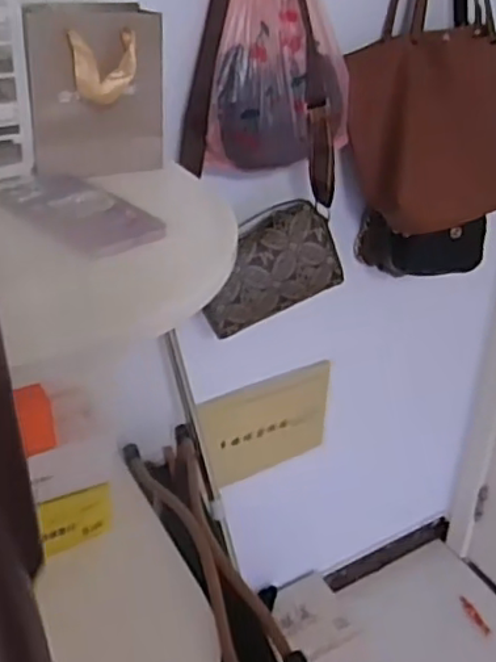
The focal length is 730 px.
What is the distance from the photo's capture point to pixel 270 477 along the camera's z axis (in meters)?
1.878

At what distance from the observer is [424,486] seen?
1.909m

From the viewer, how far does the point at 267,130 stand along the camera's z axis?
99.5cm

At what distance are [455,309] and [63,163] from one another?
1.243 meters

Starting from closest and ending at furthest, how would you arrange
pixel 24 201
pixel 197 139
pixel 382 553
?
pixel 24 201, pixel 197 139, pixel 382 553

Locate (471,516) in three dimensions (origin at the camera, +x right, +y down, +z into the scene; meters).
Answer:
(0.576, 0.473, 1.924)

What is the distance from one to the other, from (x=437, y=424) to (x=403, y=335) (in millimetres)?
237

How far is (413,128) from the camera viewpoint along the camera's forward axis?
1137 mm

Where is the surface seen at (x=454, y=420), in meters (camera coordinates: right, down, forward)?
(0.513, 0.221, 1.833)

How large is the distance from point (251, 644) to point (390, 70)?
0.870 m

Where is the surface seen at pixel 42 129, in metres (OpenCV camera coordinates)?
(-0.199, -0.195, 0.693)

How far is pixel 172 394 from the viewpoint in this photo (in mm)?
1263

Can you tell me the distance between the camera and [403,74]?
1146mm

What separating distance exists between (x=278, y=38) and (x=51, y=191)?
0.465m

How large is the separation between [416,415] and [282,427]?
21.64 inches

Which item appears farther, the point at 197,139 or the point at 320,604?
the point at 320,604

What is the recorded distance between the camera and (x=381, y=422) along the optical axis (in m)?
1.913

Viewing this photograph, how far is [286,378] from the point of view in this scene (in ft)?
4.779

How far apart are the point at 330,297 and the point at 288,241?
826mm

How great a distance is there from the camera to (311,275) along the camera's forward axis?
1104mm

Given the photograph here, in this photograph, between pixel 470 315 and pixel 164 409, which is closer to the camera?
pixel 164 409

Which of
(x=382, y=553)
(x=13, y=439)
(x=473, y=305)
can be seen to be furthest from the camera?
(x=382, y=553)
